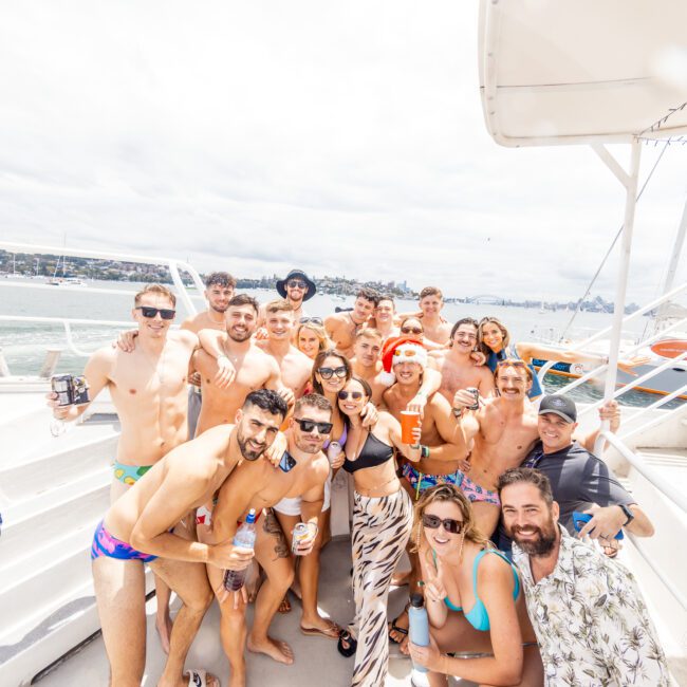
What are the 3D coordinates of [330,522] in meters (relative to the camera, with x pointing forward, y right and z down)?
(3.21, -0.11, 1.56)

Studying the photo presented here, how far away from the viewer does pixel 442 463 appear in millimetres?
2777

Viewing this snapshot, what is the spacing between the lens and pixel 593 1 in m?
1.35

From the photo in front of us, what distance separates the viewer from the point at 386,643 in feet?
7.04

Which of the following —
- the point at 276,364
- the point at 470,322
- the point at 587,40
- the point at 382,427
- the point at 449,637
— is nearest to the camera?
the point at 587,40

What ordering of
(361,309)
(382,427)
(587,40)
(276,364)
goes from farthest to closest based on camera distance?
(361,309), (276,364), (382,427), (587,40)

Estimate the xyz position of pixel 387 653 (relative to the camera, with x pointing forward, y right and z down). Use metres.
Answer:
(2.13, 0.25, 1.79)

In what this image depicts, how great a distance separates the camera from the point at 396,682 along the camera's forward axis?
7.45 ft

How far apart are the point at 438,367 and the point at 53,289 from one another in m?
3.85

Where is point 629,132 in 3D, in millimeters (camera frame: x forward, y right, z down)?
(2238, 1731, -1276)

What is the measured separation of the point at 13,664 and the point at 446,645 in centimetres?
231

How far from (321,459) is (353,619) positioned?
127 centimetres

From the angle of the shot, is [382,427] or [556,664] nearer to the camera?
[556,664]

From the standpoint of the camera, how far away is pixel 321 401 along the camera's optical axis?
2113mm

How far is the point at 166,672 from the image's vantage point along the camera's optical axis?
2117mm

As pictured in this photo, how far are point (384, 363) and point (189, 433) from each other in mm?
1779

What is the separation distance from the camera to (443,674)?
2.02m

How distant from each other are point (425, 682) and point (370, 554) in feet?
2.13

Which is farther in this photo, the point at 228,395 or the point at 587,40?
the point at 228,395

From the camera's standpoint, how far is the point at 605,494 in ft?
6.82

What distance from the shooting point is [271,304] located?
302 centimetres

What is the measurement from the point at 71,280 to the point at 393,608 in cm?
5327
